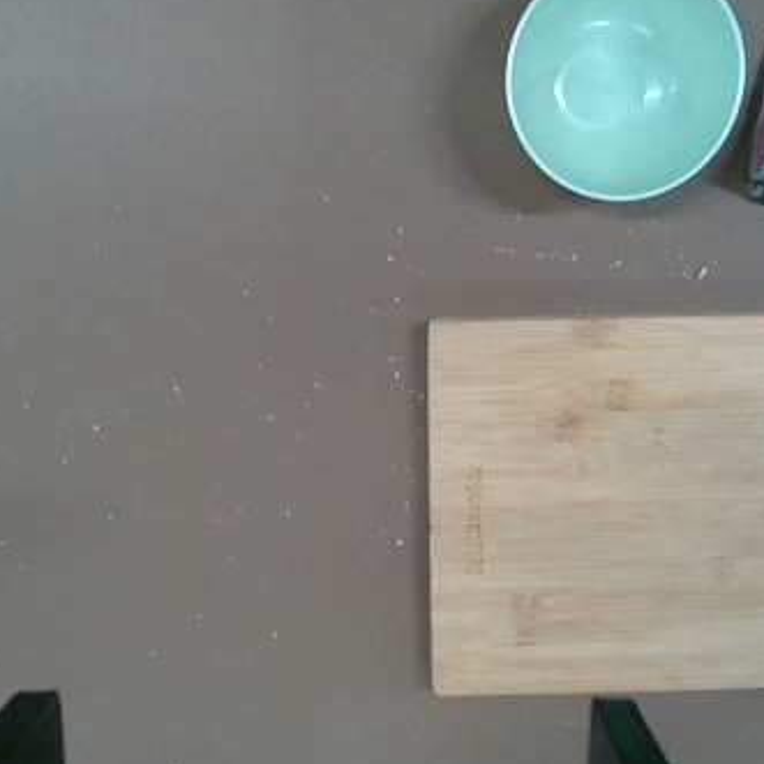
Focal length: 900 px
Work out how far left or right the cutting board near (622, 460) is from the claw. 0.149 metres to the right.
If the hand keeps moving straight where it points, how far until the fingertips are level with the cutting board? About 0.361 metres.
